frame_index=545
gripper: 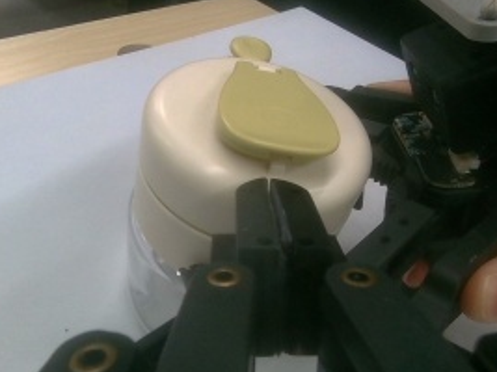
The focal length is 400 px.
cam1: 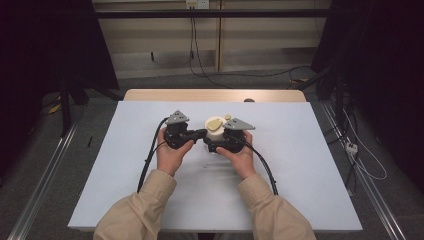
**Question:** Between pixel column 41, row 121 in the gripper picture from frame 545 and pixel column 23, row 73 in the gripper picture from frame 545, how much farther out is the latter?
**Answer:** 0.068 meters

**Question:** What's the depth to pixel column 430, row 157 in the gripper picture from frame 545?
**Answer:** 0.140 meters

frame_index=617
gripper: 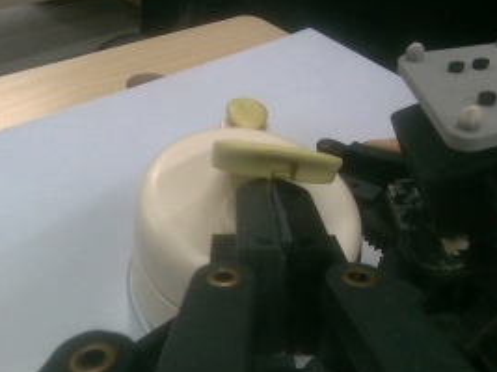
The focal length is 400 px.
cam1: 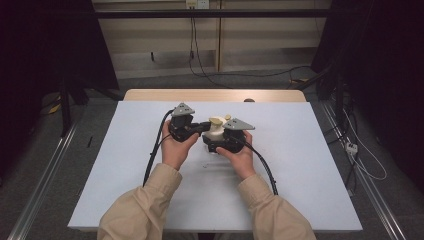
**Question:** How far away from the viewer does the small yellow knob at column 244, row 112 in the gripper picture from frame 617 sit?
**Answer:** 0.175 meters

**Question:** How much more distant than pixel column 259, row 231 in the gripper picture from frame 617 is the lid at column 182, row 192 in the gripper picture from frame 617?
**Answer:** 0.044 meters

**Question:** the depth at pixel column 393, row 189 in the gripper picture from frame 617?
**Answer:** 0.161 meters

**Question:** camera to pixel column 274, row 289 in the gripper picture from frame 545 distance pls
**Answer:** 0.077 meters

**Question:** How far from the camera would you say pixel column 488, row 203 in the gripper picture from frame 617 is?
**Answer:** 0.111 meters

